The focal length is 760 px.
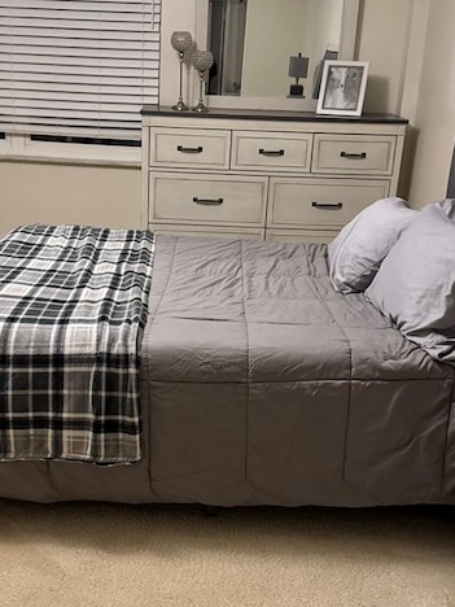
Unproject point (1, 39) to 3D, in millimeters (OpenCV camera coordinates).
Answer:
(-1366, -1595, 4561)

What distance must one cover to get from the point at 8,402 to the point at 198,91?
2.88 meters

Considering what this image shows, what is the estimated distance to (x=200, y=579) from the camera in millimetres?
2113

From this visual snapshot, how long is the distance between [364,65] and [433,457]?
2.72 m

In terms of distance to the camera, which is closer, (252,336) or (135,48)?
(252,336)

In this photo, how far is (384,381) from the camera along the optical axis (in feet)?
7.27

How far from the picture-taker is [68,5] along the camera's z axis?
450 cm

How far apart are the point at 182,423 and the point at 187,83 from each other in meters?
2.89

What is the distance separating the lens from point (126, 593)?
6.68ft

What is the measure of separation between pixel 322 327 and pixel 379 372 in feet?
0.88

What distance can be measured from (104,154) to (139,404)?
2896 mm

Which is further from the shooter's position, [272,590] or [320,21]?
[320,21]

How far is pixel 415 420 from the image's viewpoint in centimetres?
223

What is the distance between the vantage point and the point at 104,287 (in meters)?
2.62

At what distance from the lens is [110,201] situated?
4.83 metres

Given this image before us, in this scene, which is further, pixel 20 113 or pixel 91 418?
pixel 20 113

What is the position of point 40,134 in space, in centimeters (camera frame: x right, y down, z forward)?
(-118, -107, 475)

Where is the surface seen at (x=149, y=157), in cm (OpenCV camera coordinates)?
(-43, -79, 412)

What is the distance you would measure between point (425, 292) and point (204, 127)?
2130 millimetres

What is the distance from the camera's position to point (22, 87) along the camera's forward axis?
4.65 meters

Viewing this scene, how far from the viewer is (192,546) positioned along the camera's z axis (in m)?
2.25
